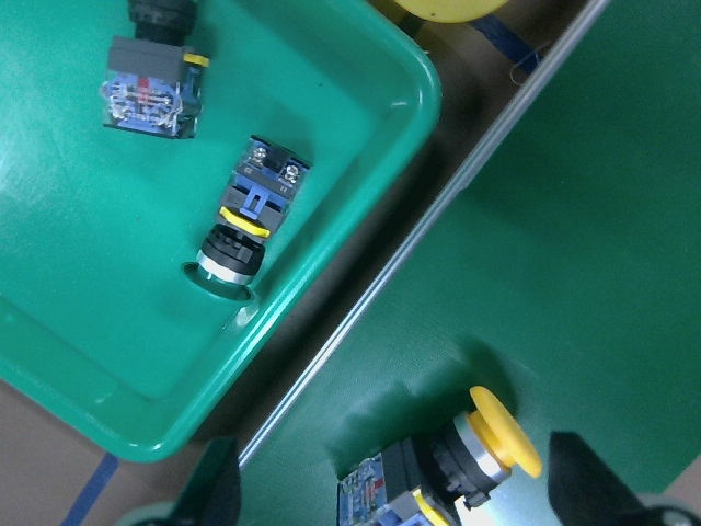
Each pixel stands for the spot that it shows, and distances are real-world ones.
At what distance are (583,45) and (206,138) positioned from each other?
17.4 cm

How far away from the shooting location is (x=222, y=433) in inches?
11.42

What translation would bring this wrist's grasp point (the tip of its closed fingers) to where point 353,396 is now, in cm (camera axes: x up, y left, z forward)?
(0.3, 1.2, 5.3)

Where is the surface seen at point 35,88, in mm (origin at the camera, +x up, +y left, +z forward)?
(85, 160, 250)

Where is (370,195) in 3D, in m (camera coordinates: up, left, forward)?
(0.030, -0.006, 0.237)

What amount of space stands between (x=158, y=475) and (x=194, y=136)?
7.72 inches

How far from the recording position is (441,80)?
0.248 m

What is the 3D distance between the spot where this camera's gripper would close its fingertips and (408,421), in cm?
5.6

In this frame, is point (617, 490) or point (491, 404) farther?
point (491, 404)

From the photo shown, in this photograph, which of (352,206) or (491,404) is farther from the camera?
(352,206)

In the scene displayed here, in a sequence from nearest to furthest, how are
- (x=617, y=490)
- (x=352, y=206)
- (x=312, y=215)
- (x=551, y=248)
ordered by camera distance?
1. (x=617, y=490)
2. (x=551, y=248)
3. (x=352, y=206)
4. (x=312, y=215)

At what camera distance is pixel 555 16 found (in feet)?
0.790

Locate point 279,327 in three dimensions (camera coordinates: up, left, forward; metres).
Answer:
(-0.037, 0.042, 0.276)

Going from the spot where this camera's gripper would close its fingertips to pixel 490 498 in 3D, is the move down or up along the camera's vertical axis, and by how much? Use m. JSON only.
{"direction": "down", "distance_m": 0.043}

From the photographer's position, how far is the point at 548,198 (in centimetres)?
19.4

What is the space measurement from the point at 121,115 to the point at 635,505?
0.235 metres

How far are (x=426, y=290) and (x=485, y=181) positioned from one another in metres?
0.048

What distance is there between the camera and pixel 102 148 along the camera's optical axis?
0.256 metres

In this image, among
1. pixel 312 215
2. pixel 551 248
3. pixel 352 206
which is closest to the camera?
pixel 551 248

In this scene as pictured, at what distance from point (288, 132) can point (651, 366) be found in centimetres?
19.3

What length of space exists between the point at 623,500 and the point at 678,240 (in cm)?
12.3

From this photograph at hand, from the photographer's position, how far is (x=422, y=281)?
0.202 m

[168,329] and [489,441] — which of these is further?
[168,329]

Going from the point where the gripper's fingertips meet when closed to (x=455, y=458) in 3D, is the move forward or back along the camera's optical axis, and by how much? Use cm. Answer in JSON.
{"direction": "forward", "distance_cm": 4.9}

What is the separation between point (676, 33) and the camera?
0.593 ft

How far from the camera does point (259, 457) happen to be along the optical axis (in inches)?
8.64

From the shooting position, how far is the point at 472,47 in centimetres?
24.5
